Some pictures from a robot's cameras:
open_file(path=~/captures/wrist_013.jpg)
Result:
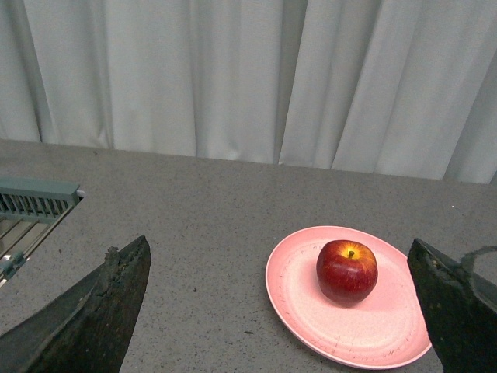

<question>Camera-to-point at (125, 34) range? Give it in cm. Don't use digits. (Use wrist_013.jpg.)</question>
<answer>sixty-two centimetres</answer>
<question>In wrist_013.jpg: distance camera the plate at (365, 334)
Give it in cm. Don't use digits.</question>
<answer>thirty-eight centimetres</answer>
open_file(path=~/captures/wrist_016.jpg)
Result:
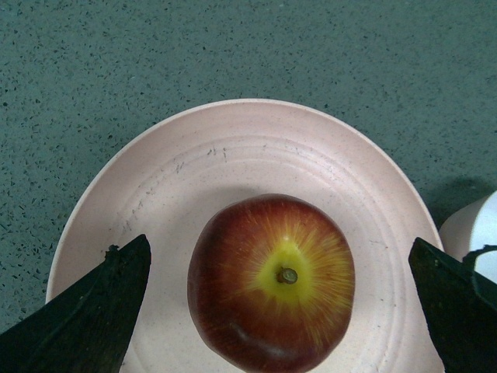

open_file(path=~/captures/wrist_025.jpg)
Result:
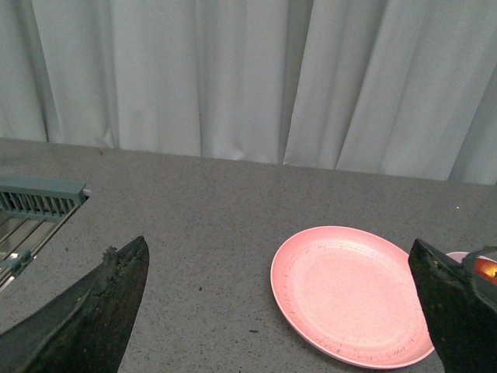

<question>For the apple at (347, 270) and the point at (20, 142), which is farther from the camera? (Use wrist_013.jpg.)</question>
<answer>the point at (20, 142)</answer>
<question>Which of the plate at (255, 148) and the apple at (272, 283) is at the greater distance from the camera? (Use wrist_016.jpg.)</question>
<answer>the plate</answer>
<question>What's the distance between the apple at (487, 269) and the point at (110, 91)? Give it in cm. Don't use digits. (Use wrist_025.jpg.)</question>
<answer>seventy-seven centimetres</answer>
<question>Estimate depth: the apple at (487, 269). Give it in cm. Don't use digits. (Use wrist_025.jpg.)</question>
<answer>forty centimetres</answer>
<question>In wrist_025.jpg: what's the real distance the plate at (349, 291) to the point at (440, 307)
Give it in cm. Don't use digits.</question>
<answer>thirty-seven centimetres</answer>
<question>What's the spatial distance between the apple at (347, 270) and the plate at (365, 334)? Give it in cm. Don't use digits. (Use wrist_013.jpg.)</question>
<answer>eight centimetres</answer>
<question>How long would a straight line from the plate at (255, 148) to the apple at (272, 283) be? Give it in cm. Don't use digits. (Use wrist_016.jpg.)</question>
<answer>eleven centimetres</answer>
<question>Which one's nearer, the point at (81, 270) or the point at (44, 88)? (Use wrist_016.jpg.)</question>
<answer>the point at (81, 270)</answer>
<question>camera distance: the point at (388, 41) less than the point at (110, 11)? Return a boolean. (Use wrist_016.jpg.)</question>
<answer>false</answer>
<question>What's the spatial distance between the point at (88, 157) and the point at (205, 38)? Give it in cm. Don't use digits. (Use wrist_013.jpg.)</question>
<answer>thirty-eight centimetres</answer>
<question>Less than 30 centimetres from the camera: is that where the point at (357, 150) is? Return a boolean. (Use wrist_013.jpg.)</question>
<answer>false</answer>
